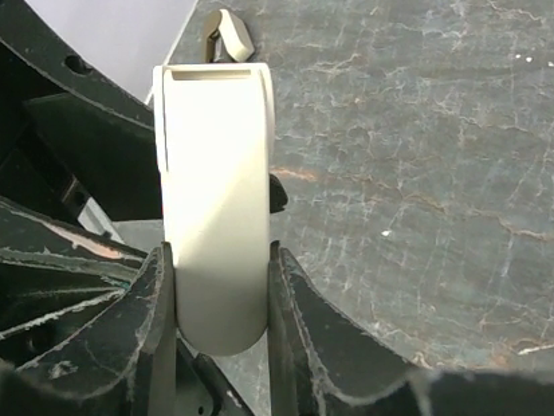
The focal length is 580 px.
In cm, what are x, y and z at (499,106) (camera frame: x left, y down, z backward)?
(-13.0, -5.9, -34.8)

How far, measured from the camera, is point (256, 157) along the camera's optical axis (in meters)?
0.124

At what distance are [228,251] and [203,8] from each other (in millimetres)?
541

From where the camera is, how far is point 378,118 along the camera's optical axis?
1.342 ft

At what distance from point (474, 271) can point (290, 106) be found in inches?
8.34

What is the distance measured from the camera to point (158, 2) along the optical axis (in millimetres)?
685

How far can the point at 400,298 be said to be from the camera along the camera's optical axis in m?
0.360

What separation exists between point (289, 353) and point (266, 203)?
0.133ft

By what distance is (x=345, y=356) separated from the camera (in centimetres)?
8.1

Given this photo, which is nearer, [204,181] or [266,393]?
[204,181]

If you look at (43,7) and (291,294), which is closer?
(291,294)

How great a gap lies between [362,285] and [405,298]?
3.3 cm

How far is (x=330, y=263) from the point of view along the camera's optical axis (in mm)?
404

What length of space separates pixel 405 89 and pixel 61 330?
299mm

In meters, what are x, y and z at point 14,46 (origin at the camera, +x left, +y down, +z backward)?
(0.079, -0.048, -0.167)

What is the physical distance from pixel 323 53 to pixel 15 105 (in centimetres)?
32.0

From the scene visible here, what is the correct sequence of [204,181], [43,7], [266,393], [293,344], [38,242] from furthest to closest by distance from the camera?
[43,7]
[266,393]
[38,242]
[204,181]
[293,344]

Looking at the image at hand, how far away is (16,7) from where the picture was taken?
0.570 ft

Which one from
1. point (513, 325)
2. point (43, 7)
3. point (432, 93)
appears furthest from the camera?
point (43, 7)

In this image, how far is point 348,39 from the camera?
1.479ft

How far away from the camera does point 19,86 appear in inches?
6.94

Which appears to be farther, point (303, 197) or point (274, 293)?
point (303, 197)

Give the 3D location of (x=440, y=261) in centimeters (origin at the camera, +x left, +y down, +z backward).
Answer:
(-9.5, 3.1, -34.8)
